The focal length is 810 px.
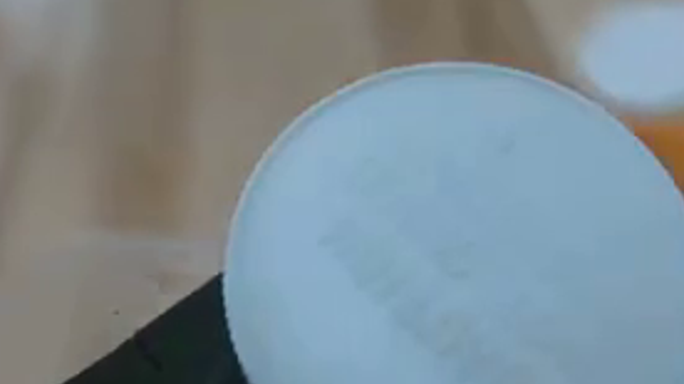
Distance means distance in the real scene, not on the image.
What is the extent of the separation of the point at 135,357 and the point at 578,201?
0.04 m

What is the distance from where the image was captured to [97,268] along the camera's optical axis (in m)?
0.34

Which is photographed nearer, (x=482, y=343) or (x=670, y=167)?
(x=482, y=343)

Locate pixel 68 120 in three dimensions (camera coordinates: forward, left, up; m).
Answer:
(0.409, 0.138, 0.037)

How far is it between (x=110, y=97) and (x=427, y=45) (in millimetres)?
163

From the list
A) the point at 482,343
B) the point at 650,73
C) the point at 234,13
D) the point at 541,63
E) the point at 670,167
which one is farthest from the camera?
the point at 234,13

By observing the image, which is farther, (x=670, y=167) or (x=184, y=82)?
(x=184, y=82)

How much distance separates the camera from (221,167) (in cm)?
35.6

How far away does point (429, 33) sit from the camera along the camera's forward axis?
0.37 m

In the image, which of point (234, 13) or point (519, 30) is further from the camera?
point (234, 13)

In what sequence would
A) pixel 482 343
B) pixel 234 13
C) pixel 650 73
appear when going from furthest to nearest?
pixel 234 13 > pixel 650 73 > pixel 482 343

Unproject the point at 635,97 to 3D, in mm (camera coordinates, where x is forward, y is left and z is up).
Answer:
(229, -85, 27)

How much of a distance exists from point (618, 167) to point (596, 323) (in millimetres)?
16

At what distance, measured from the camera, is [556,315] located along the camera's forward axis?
72 mm

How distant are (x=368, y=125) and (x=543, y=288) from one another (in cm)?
2.4

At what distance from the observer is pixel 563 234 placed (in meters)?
0.08

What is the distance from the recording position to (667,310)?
72mm

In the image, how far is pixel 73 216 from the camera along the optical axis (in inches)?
14.37

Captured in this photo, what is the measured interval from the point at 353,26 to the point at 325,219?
32.0cm

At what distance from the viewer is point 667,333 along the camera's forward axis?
0.234ft

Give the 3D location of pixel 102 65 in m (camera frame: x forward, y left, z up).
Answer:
(0.428, 0.127, 0.068)

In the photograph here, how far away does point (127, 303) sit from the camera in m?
0.33
